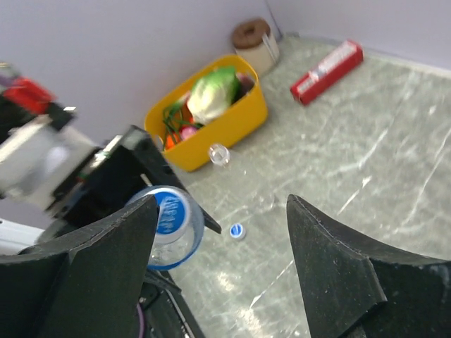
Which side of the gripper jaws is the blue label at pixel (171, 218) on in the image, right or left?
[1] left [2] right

[1]

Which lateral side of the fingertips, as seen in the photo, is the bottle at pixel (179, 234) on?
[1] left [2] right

[1]

